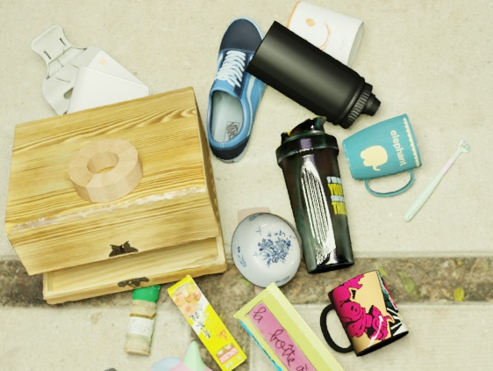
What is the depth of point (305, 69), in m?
1.168
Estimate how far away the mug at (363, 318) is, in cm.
115.5
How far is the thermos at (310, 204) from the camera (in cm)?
119.3
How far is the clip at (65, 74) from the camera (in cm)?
129.1
